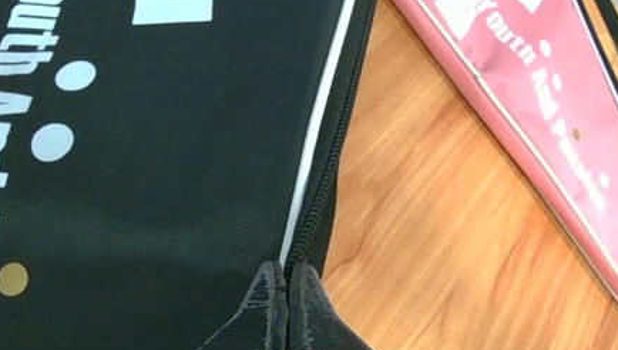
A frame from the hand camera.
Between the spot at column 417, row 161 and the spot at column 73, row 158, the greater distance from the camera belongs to the spot at column 417, row 161.
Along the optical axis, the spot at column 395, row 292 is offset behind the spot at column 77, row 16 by 12.1cm.
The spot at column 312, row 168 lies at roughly 16.2cm from the camera.
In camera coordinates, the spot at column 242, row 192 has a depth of 16.3cm.
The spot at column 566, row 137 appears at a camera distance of 40.9cm.
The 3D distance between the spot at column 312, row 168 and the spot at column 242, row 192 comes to 2.0cm.
